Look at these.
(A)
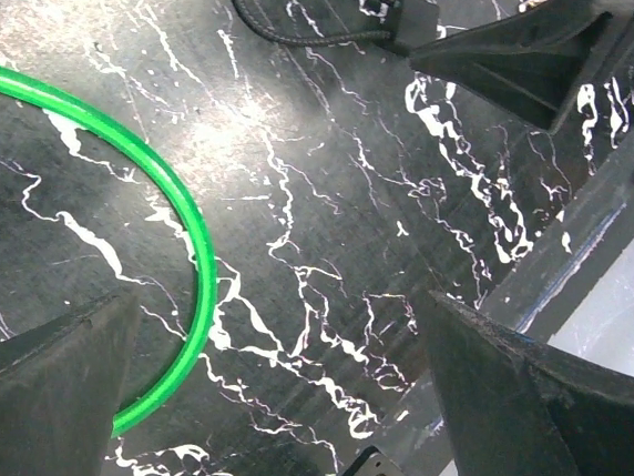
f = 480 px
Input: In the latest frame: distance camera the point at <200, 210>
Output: 290 mm
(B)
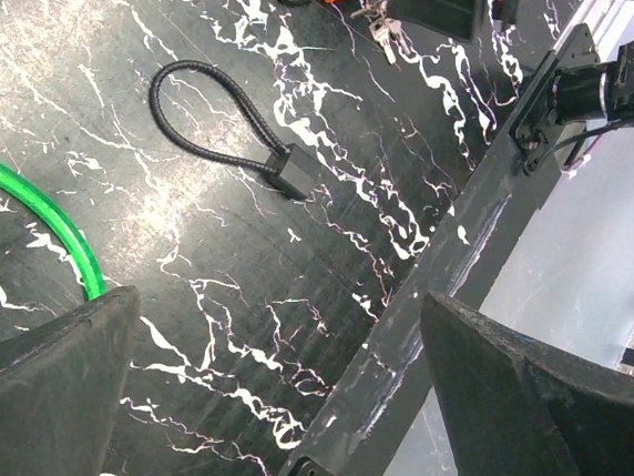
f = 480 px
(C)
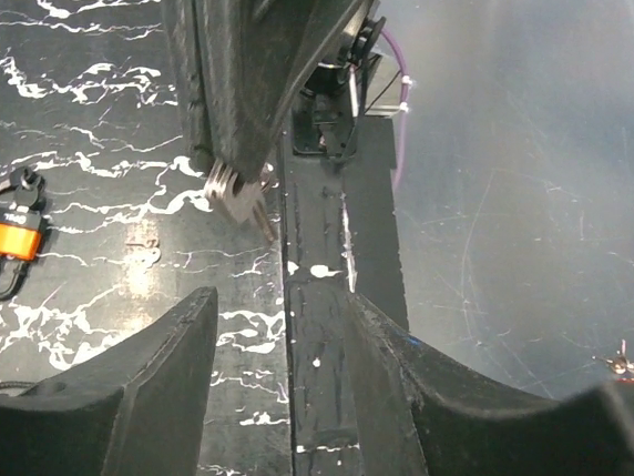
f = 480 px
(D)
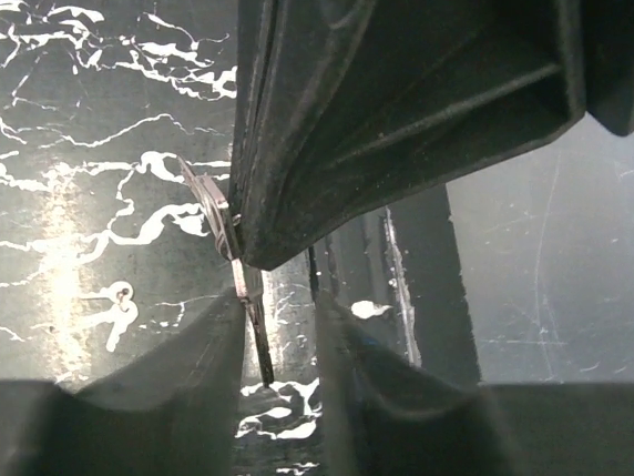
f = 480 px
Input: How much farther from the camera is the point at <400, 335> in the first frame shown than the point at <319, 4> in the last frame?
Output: 345 mm
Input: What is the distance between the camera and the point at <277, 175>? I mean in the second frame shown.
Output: 361 mm
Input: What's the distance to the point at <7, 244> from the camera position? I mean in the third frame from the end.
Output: 271 mm
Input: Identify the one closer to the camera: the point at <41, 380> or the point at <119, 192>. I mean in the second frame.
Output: The point at <41, 380>
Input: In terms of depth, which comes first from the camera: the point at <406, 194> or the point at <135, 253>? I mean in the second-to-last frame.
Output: The point at <135, 253>
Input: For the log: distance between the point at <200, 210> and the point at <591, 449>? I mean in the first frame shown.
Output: 250 mm
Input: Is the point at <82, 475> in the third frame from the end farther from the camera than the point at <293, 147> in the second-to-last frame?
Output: No
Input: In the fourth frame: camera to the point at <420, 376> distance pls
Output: 84 mm
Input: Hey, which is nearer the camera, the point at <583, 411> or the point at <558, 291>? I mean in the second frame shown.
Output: The point at <583, 411>
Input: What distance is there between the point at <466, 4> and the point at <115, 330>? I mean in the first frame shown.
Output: 337 mm
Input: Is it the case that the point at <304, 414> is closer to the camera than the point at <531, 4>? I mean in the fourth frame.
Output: No
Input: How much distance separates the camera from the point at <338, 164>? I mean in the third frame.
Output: 528 mm
